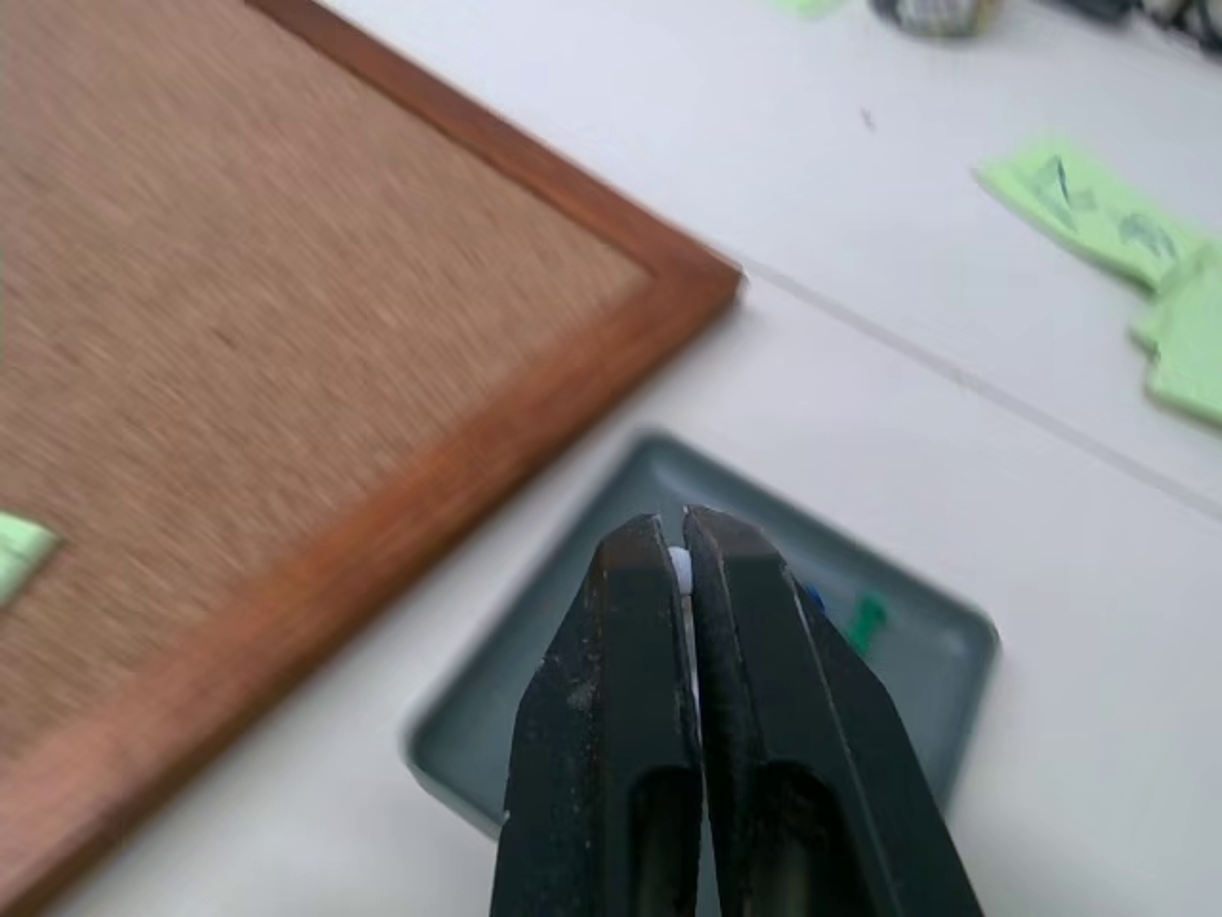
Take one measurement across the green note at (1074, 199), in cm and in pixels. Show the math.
Physical size ≈ 7.2 cm
Opposite edges: (1012, 157), (1175, 267)
Size in pixels = √((1175 − 1012)² + (267 − 157)²) = 197 px
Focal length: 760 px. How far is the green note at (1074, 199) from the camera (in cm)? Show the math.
Depth = focal length × physical size / size in pixels = 760 × 7.2 / 197 = 27.8 cm
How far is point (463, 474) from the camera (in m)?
0.162
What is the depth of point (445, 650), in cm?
15.1
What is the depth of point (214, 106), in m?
0.222
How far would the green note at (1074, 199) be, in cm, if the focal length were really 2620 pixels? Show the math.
Depth = focal length × physical size / size in pixels = 2620 × 7.2 / 197 = 95.8 cm
